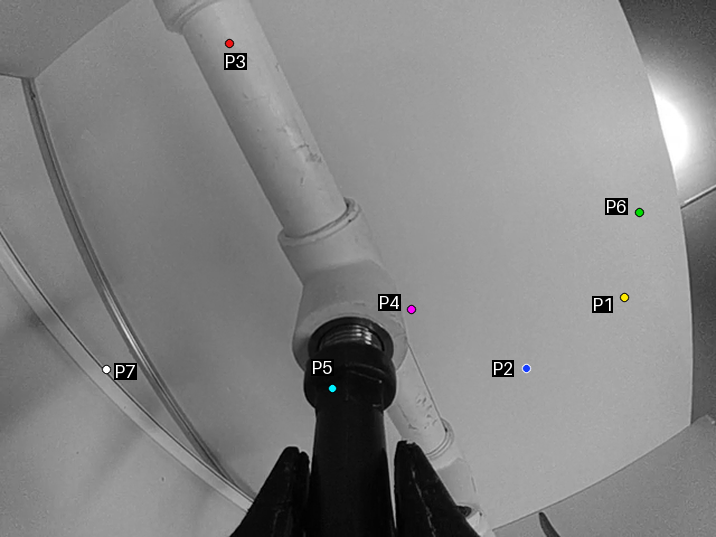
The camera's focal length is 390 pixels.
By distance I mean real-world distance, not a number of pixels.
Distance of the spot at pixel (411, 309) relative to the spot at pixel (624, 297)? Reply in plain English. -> As the crow flies, the spot at pixel (624, 297) to the spot at pixel (411, 309) is 373 mm.
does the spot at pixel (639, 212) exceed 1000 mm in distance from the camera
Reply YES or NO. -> NO
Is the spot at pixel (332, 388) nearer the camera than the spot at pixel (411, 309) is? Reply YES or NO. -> YES
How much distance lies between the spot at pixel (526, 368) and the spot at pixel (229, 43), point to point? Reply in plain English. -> distance from the spot at pixel (526, 368) to the spot at pixel (229, 43) is roughly 607 mm
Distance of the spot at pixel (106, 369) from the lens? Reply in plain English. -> In camera coordinates, the spot at pixel (106, 369) has a depth of 445 mm.
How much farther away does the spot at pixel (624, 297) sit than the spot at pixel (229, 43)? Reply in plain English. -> The depth gap between the spot at pixel (229, 43) and the farther spot at pixel (624, 297) is 428 mm.
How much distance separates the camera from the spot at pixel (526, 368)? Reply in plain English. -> The distance from the camera to the spot at pixel (526, 368) is 564 mm.
